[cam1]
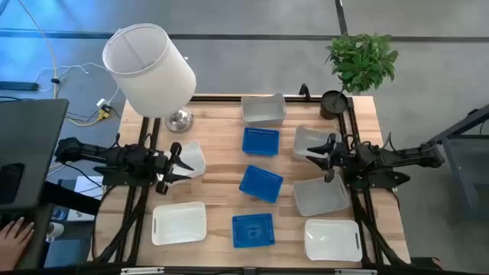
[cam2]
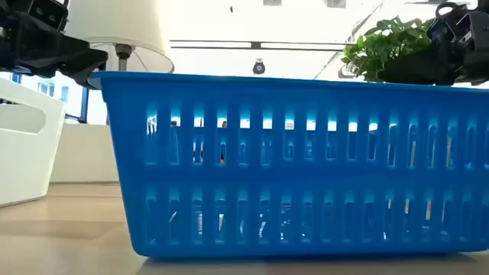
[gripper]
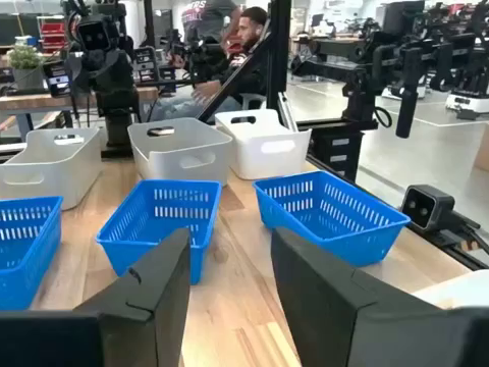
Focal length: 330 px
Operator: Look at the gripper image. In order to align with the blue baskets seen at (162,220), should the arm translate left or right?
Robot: left
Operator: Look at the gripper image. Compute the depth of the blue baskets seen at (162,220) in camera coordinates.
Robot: 46.1 cm
